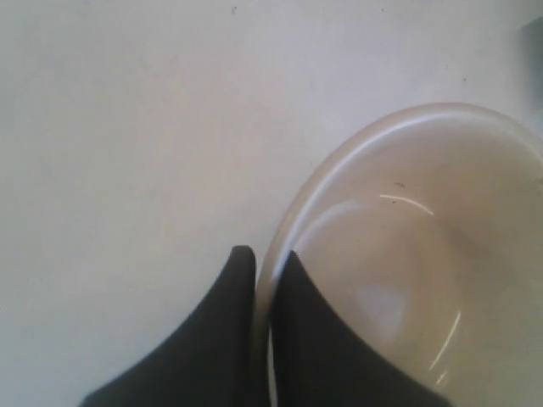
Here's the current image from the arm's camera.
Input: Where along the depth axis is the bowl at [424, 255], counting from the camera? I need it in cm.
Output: roughly 15.9 centimetres
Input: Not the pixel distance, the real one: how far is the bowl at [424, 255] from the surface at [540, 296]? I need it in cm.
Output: roughly 3.9 centimetres
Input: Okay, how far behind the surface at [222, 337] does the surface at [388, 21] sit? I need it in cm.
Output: roughly 11.1 centimetres
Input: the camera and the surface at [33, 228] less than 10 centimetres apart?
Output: no
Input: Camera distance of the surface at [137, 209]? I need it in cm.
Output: roughly 15.4 centimetres
